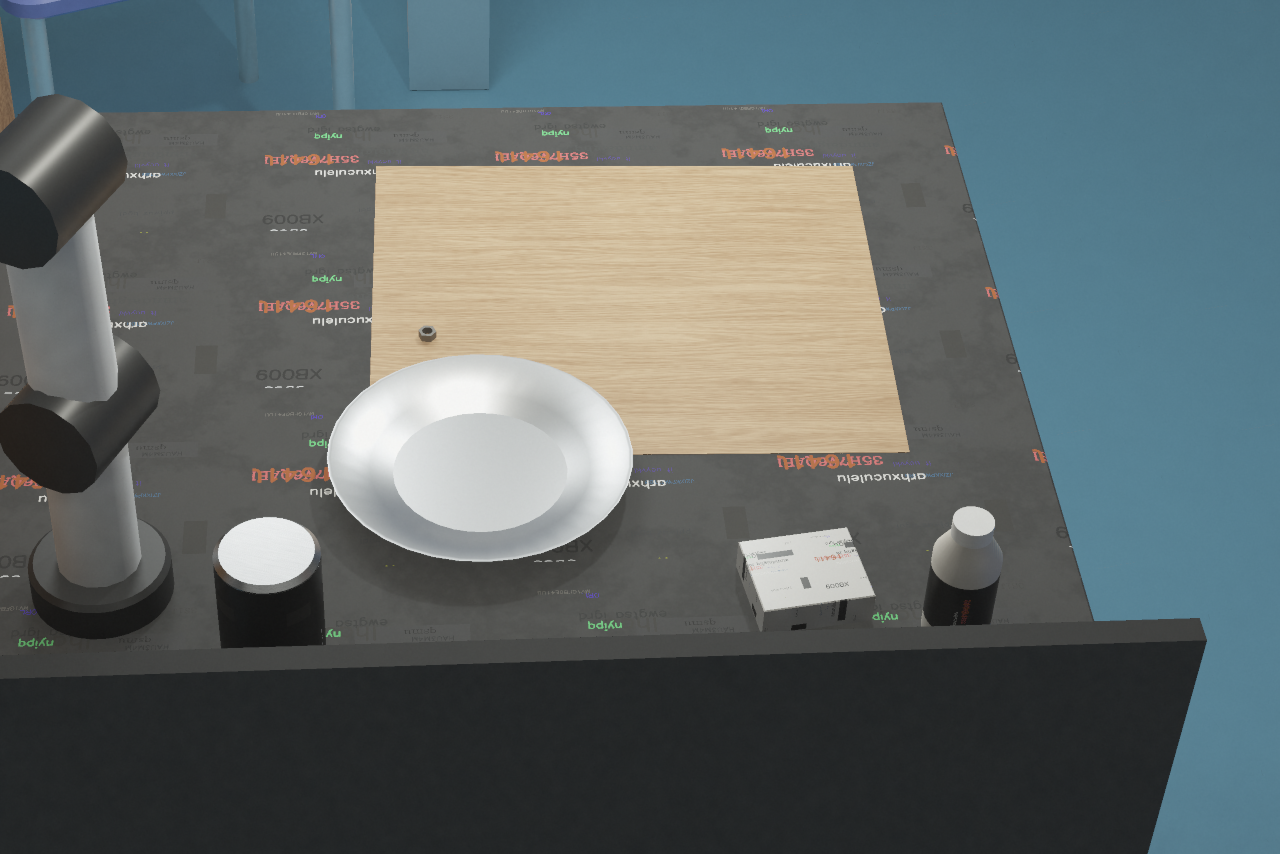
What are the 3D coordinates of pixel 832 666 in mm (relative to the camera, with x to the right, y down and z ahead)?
(124, 154, 1659)

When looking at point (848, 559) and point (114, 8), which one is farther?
point (114, 8)

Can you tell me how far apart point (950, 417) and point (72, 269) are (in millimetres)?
747

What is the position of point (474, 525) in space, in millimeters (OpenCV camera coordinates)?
(-125, 74, 1946)

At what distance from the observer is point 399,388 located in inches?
80.20

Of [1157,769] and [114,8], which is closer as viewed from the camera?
[1157,769]

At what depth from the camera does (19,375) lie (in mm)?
2057

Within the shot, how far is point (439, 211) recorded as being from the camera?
2.239 metres

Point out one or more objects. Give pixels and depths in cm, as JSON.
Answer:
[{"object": "bottle", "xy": [964, 572], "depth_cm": 182.6}, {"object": "plate", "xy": [479, 458], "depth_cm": 200.1}]

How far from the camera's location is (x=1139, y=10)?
3.897 m

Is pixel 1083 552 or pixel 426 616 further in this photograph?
pixel 1083 552

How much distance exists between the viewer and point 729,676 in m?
1.657

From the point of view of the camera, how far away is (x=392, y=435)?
2.011 meters

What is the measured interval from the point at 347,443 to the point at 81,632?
0.866 feet

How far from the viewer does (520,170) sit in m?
2.288

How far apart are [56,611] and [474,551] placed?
0.305 m

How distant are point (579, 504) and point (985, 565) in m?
0.322

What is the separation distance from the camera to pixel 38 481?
1.761m
